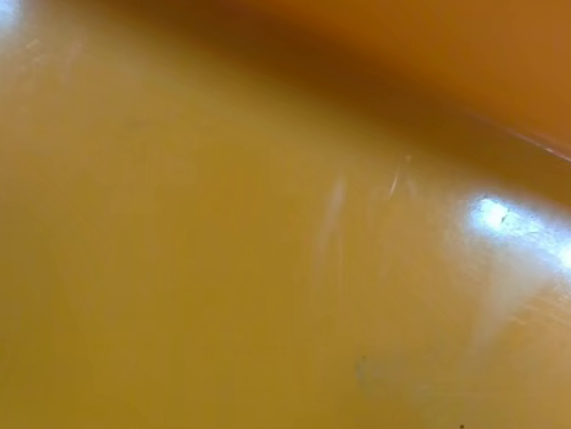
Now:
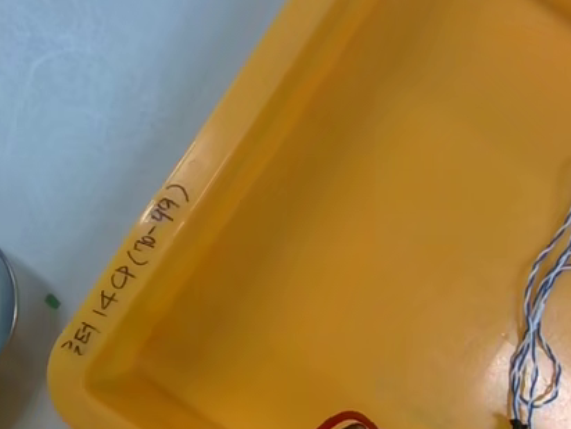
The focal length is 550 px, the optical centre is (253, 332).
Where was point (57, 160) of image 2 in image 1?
out of view
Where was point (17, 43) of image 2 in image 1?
out of view
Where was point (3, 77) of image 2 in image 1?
out of view
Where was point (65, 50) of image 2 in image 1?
out of view
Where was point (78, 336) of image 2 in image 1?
out of view
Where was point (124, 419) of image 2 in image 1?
out of view
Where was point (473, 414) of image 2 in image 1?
out of view
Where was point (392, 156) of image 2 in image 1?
out of view
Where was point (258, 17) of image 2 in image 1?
out of view
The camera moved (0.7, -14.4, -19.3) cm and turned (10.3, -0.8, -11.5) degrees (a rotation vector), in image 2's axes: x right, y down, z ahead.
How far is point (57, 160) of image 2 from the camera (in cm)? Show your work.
In image 1: out of view, so can't triangulate
Estimated depth: about 28.1 cm
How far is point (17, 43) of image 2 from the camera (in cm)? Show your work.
In image 1: out of view, so can't triangulate
Estimated depth: about 27.8 cm
